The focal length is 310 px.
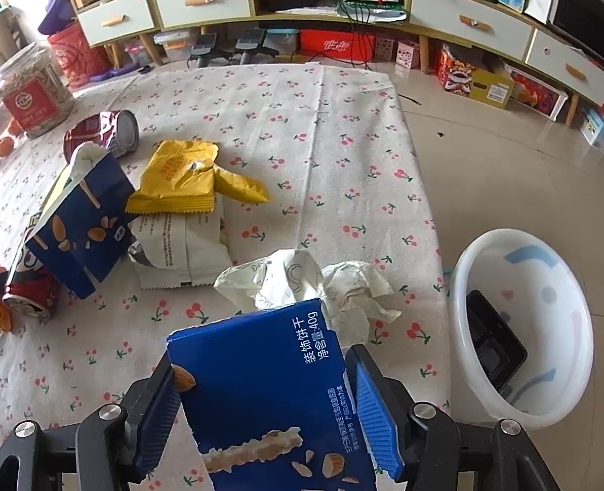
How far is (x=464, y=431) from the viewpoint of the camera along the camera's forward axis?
6.8cm

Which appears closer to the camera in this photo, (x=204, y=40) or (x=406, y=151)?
(x=406, y=151)

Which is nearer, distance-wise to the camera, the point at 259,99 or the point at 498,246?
the point at 498,246

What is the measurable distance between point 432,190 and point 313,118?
19.02 inches

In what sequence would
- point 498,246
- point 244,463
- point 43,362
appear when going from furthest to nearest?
1. point 498,246
2. point 43,362
3. point 244,463

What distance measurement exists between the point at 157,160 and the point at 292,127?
0.465 feet

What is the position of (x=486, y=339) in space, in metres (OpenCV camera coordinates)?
(0.241, 0.114, 0.337)

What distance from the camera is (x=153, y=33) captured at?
97.0cm

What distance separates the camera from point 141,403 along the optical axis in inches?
2.80

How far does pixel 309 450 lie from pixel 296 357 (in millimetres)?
34

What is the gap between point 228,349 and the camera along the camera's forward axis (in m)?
0.098

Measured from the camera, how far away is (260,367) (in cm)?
9.8

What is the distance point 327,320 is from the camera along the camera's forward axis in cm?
10.7

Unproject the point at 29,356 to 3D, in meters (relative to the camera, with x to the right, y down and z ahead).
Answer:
(-0.233, 0.092, 0.178)

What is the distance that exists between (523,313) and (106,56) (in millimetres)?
1801

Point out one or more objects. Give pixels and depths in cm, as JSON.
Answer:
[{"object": "blue biscuit box", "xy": [271, 416], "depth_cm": 9.4}, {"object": "white bin", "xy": [524, 330], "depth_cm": 30.9}]

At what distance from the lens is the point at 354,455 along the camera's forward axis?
0.092 metres

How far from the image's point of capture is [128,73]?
1.126 meters
